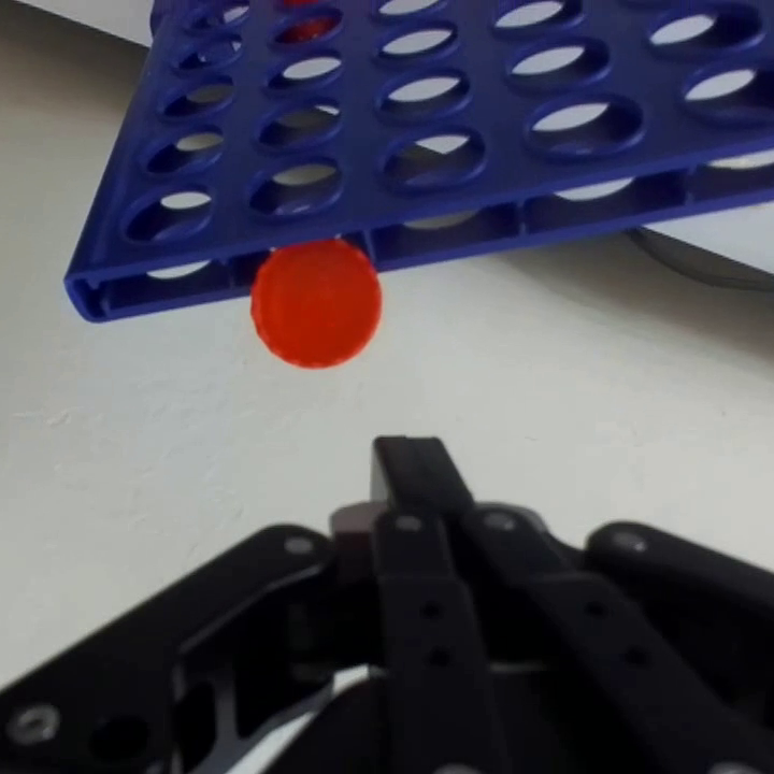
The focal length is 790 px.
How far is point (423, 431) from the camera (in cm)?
39.3
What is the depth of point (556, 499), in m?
0.400
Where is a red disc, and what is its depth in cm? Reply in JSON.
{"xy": [315, 303], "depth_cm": 18.8}
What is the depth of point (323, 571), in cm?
11.7
